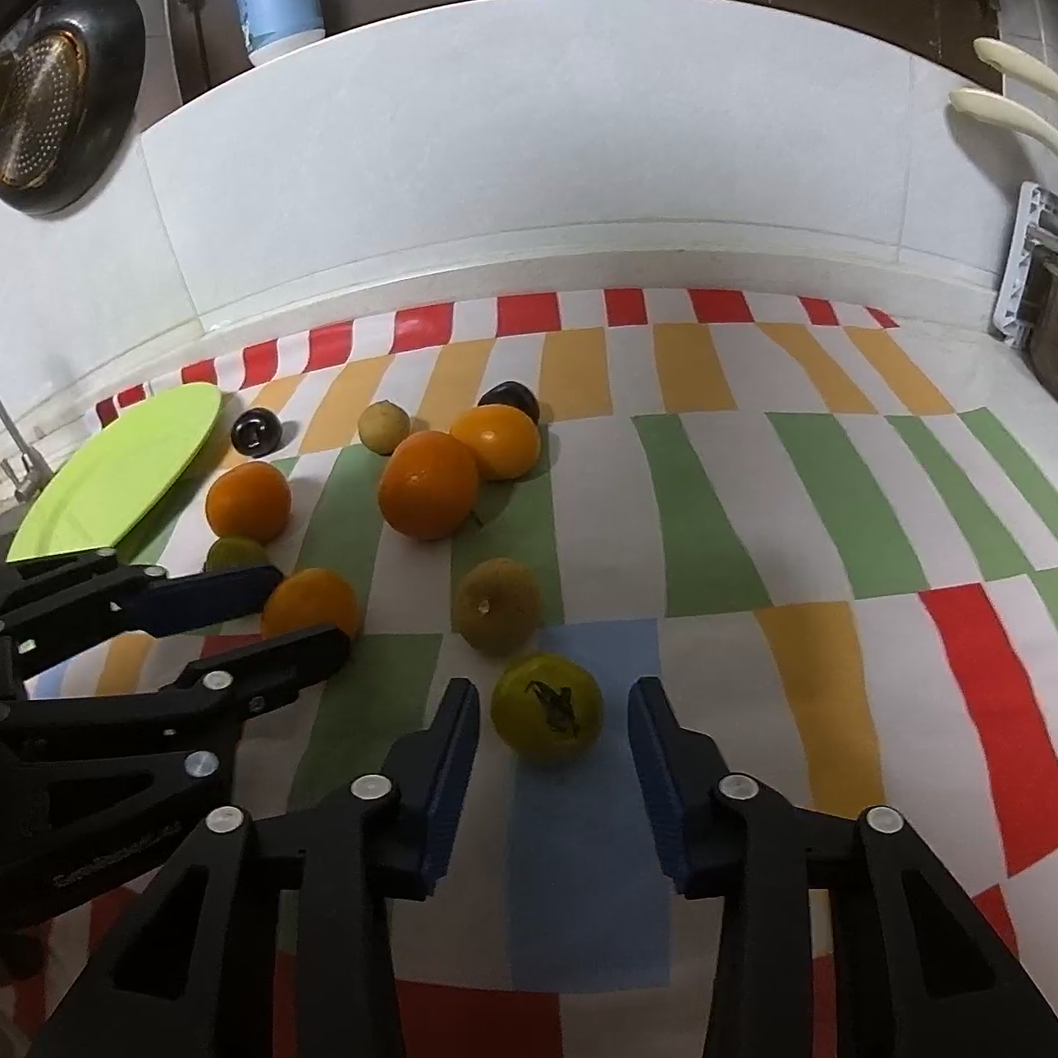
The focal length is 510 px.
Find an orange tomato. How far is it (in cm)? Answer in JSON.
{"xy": [429, 478], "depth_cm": 16.8}
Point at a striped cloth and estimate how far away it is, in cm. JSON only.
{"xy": [776, 519], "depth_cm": 18.1}
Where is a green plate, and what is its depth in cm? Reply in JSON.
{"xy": [128, 467], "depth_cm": 26.7}
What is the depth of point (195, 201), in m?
0.236
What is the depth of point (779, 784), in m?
0.117
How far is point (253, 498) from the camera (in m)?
0.181
